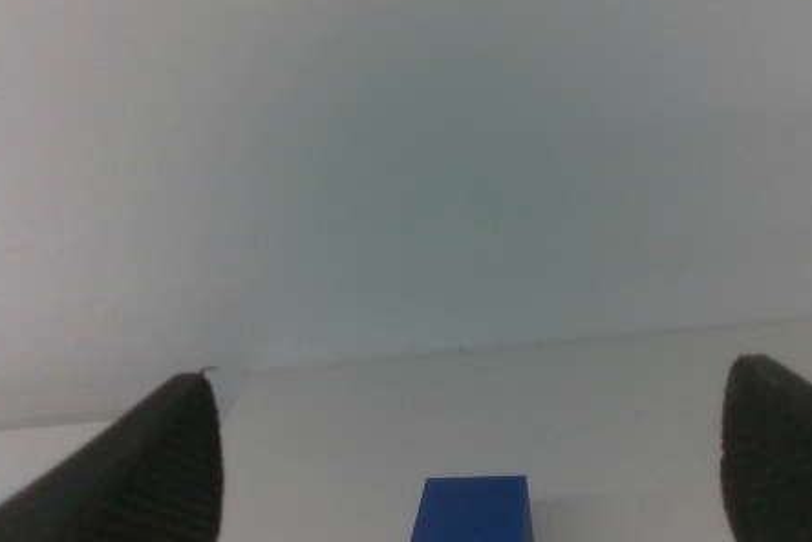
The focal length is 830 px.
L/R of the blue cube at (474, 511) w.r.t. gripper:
right
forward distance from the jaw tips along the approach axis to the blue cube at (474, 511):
21 centimetres
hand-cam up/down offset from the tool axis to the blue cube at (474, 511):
down: 19 centimetres
